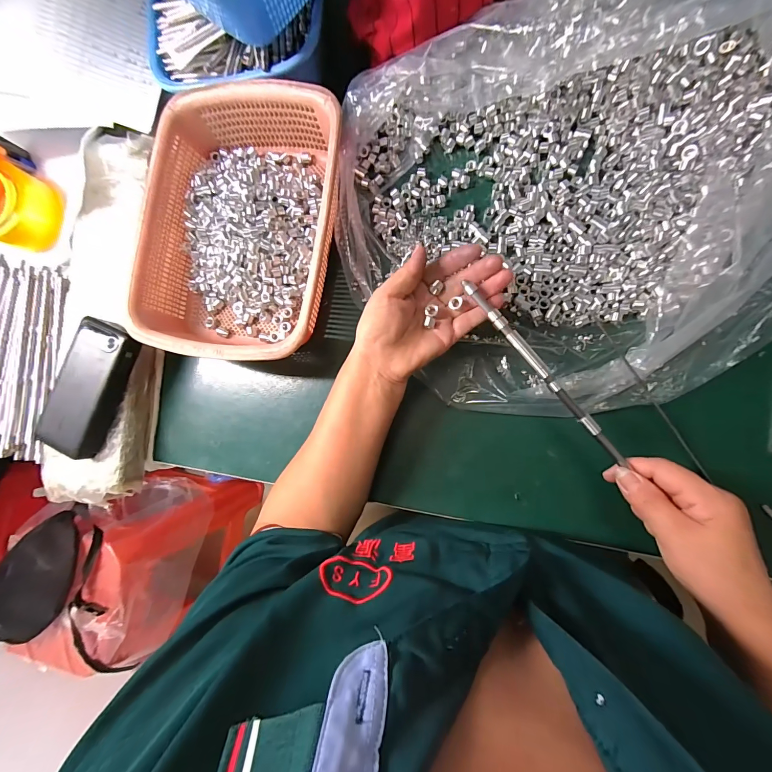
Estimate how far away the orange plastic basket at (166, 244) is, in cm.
38.4
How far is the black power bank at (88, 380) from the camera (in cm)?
39.8
